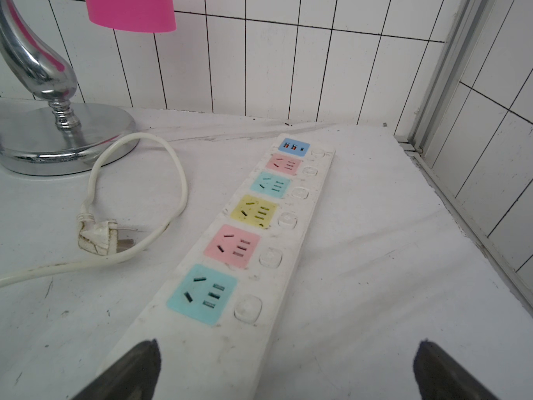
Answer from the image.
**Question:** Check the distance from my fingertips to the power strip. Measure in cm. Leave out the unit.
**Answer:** 8.2

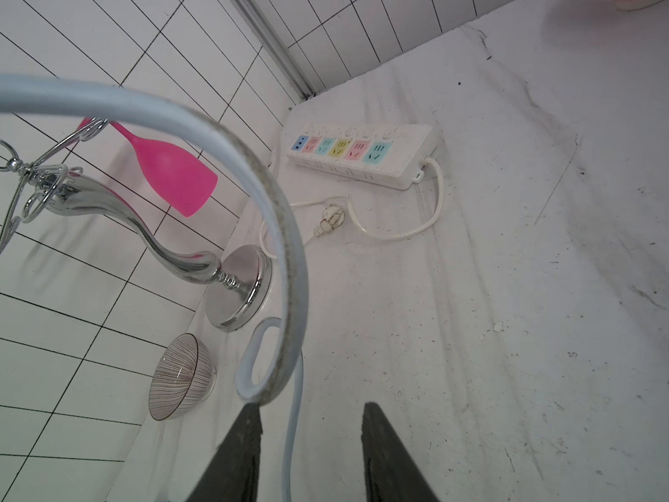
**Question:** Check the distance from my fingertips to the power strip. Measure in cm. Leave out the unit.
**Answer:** 35.1

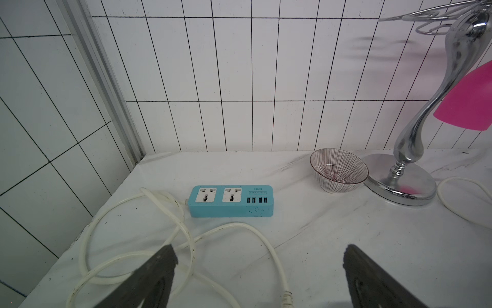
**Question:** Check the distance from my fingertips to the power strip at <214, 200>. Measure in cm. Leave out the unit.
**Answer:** 22.7

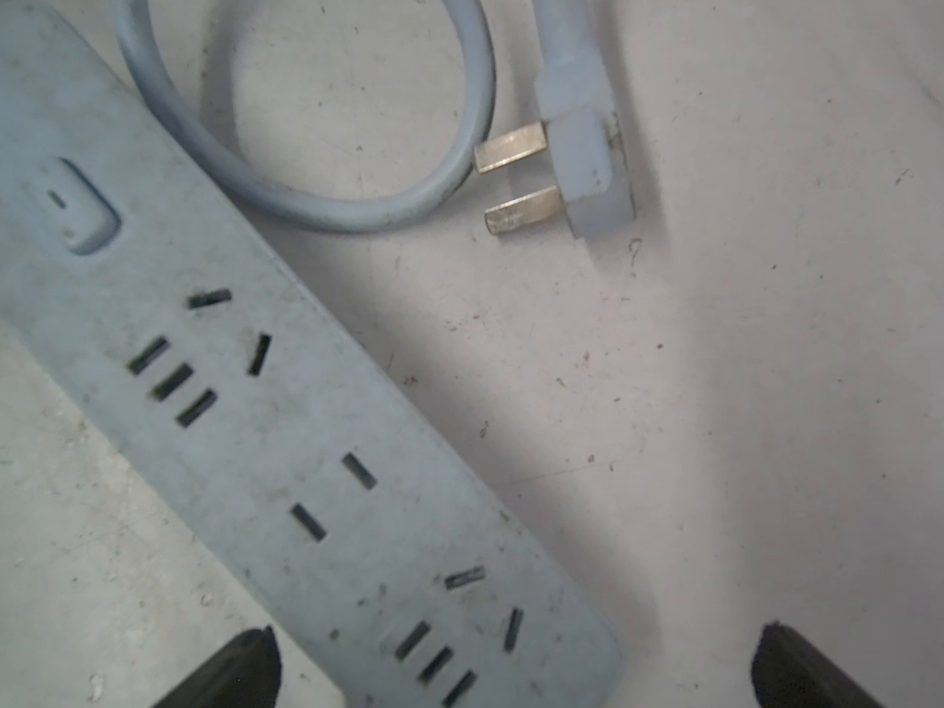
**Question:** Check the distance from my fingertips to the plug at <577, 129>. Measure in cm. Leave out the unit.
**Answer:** 10.0

